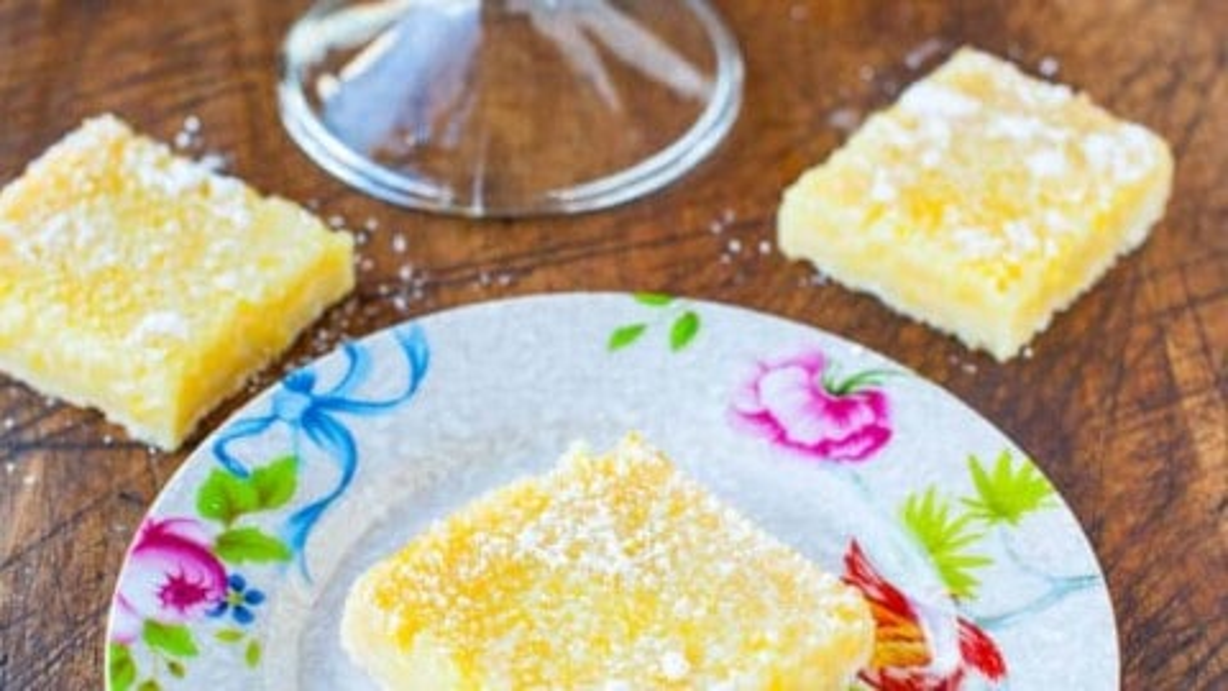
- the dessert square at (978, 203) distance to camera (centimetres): 59.8
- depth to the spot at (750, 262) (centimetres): 61.1
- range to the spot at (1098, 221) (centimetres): 59.9
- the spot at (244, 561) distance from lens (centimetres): 54.0
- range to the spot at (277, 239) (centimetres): 58.7
